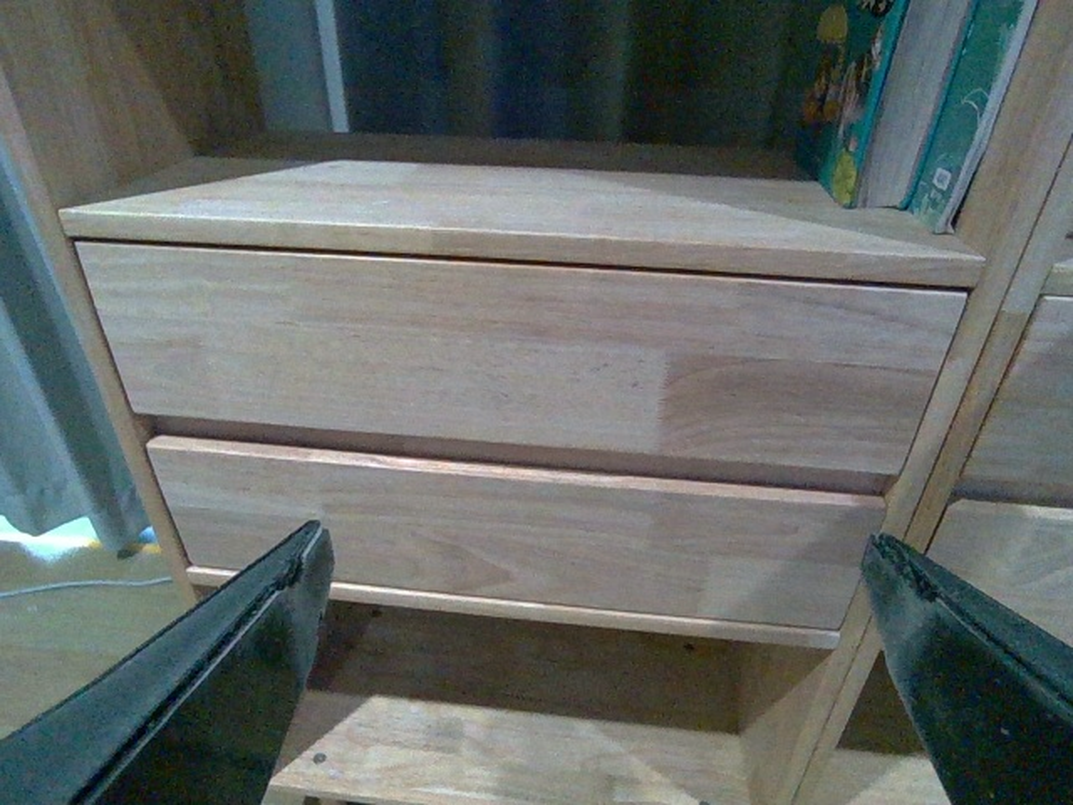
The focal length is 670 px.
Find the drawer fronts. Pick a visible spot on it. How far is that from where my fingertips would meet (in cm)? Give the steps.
Where the fingertips would meet: pixel (594, 552), depth ≈ 10.2 cm
Drawer fronts: pixel (505, 359), depth ≈ 42.2 cm
Forward = object depth − fingertip depth = 42.2 − 10.2 = 32.0 cm
Right of the fingertips ≈ -2.8 cm
Down from the fingertips ≈ -5.4 cm
Total distance = √(forward² + right² + down²) = √(32.0² + (-2.8)² + (-5.4)²) = 32.6 cm
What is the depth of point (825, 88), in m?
0.506
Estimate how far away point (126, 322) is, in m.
0.443
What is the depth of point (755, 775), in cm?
74.2
